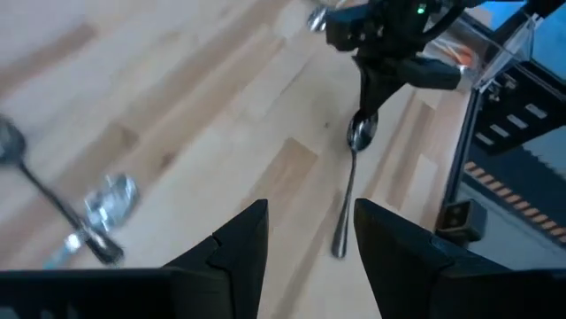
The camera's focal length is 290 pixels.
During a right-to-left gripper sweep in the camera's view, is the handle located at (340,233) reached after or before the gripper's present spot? before
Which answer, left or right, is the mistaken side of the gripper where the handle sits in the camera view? left
